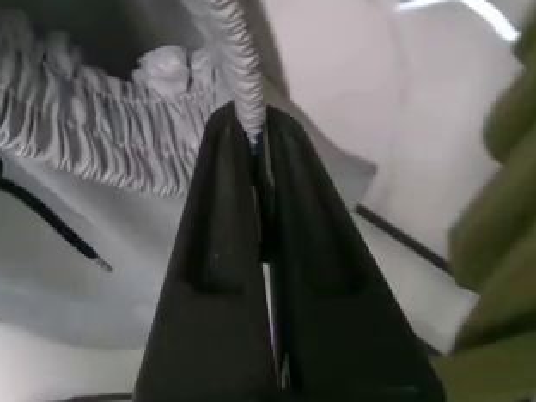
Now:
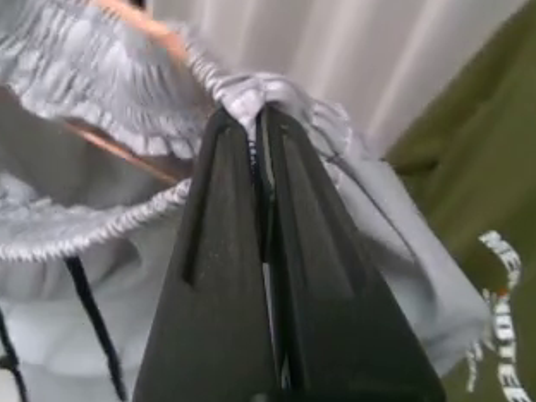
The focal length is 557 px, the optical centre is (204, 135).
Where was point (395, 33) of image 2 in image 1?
out of view
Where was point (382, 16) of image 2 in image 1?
out of view
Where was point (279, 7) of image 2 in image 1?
out of view
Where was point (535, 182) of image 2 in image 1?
out of view
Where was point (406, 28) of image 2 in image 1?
out of view
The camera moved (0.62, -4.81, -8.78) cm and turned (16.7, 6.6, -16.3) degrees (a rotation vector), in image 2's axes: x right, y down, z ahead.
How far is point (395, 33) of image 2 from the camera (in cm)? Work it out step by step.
In image 1: out of view, so can't triangulate
Estimated depth: about 114.4 cm
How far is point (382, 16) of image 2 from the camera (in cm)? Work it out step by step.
In image 1: out of view, so can't triangulate
Estimated depth: about 115.1 cm
